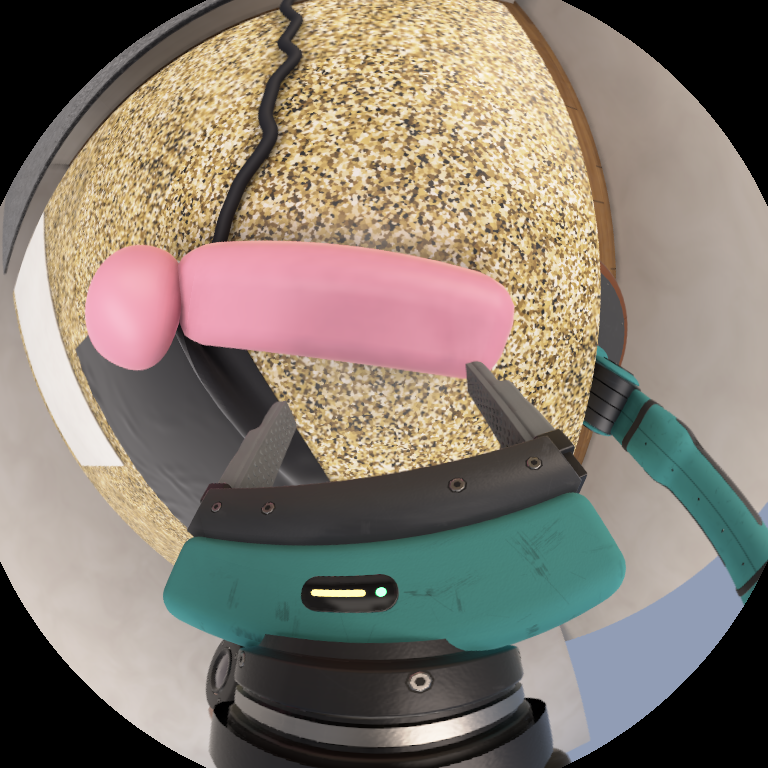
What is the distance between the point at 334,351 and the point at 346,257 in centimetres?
6.6

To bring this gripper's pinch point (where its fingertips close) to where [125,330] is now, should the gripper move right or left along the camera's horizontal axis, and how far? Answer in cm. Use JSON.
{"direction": "left", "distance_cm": 17.7}

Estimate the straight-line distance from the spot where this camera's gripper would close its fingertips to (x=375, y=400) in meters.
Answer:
0.133

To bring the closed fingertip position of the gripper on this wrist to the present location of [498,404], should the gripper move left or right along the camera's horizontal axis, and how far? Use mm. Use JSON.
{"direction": "right", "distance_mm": 54}

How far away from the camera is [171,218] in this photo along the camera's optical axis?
173mm

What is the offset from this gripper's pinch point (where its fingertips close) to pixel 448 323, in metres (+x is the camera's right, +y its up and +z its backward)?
(0.048, 0.048, -0.013)

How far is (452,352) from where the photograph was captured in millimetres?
177

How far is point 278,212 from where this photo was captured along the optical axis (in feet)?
0.625

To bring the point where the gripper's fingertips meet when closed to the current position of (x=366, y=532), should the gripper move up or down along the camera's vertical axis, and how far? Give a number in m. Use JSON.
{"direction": "down", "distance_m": 0.025}

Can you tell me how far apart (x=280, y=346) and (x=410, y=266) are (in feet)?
0.356

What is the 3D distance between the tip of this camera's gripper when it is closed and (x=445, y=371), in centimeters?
6.8

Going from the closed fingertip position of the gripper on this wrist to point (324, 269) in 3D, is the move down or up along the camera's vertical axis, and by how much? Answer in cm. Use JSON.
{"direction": "up", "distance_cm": 8.0}

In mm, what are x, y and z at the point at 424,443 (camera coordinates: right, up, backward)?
(51, -76, -316)

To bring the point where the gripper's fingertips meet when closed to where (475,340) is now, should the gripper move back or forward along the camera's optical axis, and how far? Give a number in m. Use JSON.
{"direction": "forward", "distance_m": 0.020}

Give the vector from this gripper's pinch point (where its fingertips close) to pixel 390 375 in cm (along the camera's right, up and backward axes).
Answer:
(1.2, 1.7, -11.9)

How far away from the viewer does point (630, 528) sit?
83.7 cm

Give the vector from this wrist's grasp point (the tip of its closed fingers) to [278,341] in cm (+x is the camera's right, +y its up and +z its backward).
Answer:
(-7.2, 3.8, -2.0)

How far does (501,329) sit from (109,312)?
286 mm

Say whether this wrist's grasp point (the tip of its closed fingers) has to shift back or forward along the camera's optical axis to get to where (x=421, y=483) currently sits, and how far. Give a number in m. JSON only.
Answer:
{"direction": "back", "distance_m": 0.093}

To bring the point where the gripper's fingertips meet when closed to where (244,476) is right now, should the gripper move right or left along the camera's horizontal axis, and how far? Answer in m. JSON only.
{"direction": "left", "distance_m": 0.055}
